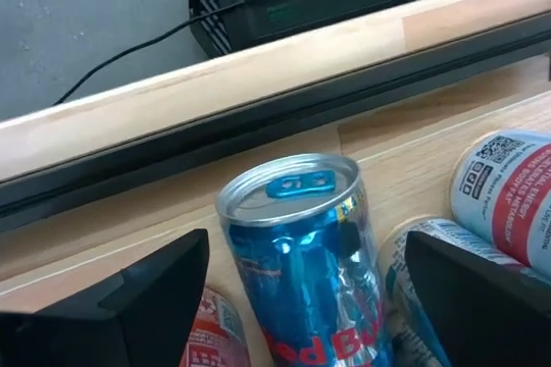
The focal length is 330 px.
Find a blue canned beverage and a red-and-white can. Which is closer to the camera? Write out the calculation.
Blue canned beverage: at (292, 207), depth ~ 10.0 cm
Red-and-white can: at (526, 188), depth ~ 12.6 cm
Depths: 10.0 < 12.6
Closer: blue canned beverage
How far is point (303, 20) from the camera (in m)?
0.477
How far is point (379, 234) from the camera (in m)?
0.161
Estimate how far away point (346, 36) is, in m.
0.168
